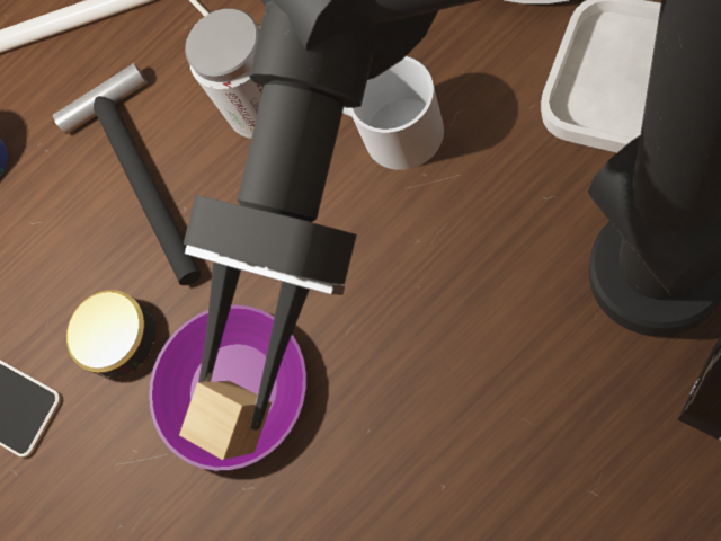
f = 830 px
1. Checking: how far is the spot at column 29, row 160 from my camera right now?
0.952 metres
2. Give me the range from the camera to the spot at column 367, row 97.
0.834 metres
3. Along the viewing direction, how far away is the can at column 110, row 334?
0.815 metres
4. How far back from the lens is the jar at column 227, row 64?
0.776 metres
